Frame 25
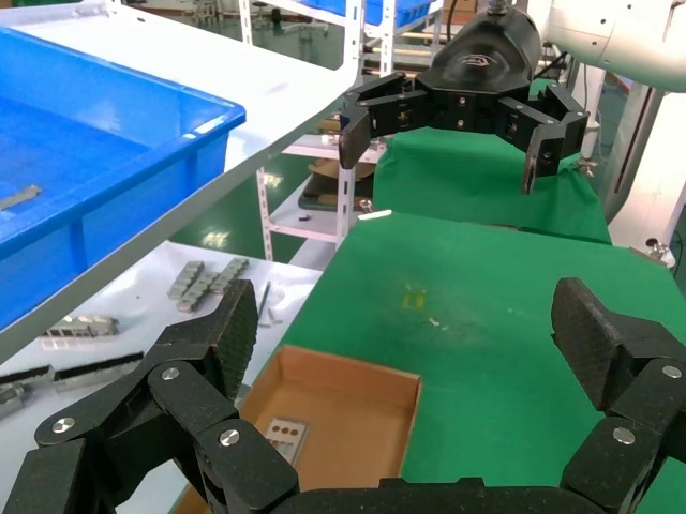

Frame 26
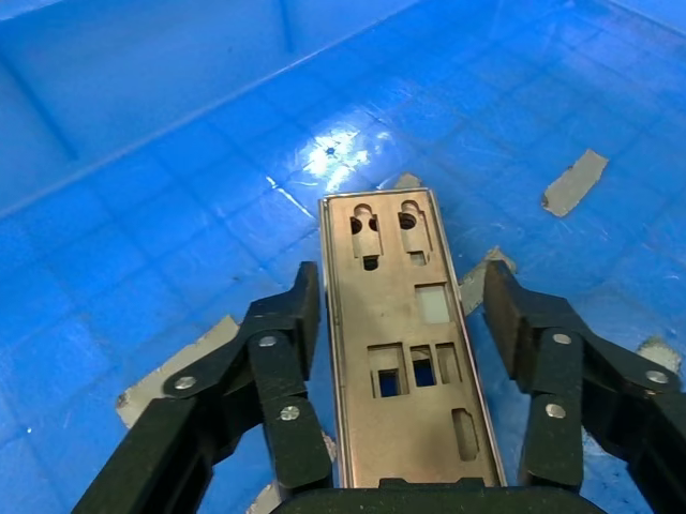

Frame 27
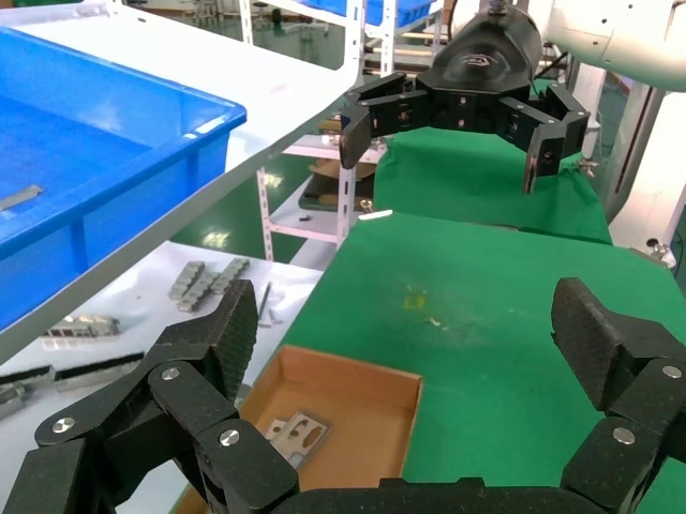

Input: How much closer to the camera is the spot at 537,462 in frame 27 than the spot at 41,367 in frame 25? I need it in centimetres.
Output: 23.4
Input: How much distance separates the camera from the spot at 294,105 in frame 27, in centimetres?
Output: 66.6
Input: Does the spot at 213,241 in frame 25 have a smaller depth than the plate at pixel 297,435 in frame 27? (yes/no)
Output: No.
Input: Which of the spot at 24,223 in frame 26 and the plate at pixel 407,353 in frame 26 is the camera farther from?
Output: spot at 24,223 in frame 26
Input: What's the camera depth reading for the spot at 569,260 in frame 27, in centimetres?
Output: 85.1
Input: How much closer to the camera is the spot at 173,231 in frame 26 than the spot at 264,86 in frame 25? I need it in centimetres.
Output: 51.5
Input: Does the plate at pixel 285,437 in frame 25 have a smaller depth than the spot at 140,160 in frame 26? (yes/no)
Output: No.
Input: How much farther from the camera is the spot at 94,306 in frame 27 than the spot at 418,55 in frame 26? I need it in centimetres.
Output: 61.6
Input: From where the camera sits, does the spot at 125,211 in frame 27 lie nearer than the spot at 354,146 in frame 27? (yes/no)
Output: No.
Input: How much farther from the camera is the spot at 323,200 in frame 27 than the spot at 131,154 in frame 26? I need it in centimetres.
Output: 178.2
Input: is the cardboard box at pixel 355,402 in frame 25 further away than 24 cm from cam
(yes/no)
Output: Yes.
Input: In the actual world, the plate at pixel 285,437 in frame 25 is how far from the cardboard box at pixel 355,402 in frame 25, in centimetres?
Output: 9.6
